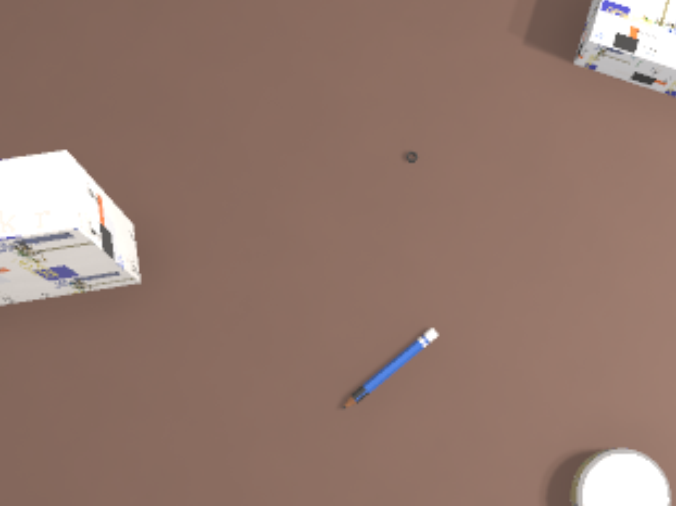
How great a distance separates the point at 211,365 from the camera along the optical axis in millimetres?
1079

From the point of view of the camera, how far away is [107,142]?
1.111m

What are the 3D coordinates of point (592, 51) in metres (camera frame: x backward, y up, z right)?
(-1.081, 0.190, 0.239)

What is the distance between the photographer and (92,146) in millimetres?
1110

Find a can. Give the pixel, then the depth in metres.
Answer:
[620, 498], 1.029 metres

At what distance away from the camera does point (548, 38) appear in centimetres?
113.2

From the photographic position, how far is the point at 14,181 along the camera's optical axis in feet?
2.665

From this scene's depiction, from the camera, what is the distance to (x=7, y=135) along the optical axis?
1.111m

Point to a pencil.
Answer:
(392, 368)

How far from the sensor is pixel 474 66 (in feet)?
3.696

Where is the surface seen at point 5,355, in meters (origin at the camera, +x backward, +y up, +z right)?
(-1.079, -0.091, -0.298)

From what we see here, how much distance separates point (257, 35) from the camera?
1.129 metres
